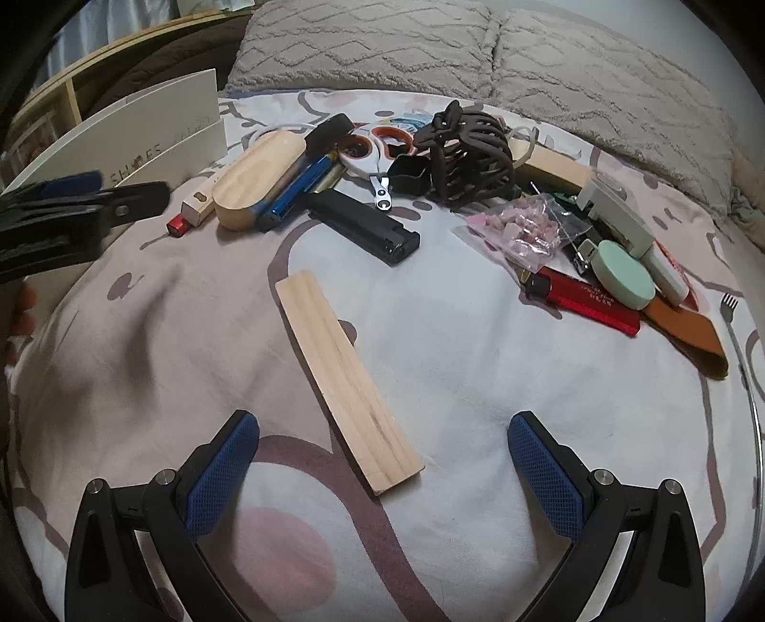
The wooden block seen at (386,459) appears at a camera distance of 84mm.
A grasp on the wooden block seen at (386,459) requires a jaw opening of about 17mm.
